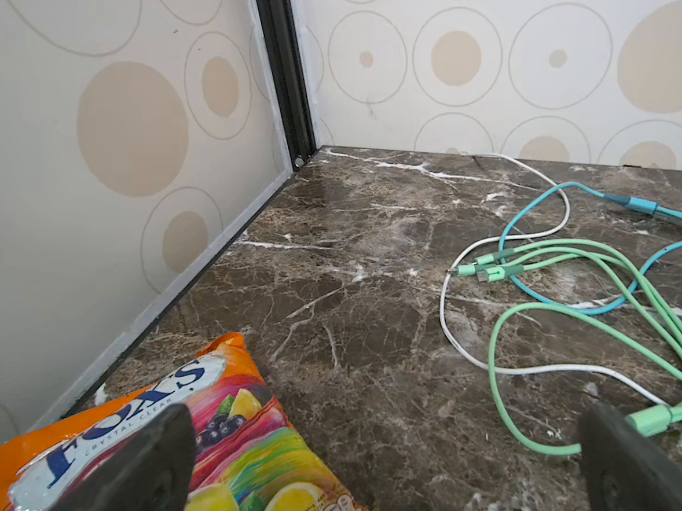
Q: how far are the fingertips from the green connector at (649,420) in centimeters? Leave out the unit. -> 16.9
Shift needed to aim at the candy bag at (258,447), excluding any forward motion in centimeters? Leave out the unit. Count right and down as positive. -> [-5.8, +8.5]
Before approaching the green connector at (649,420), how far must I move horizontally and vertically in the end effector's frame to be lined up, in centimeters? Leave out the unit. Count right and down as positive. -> [+13.0, +8.6]
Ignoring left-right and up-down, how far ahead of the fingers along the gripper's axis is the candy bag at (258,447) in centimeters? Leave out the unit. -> 5.3
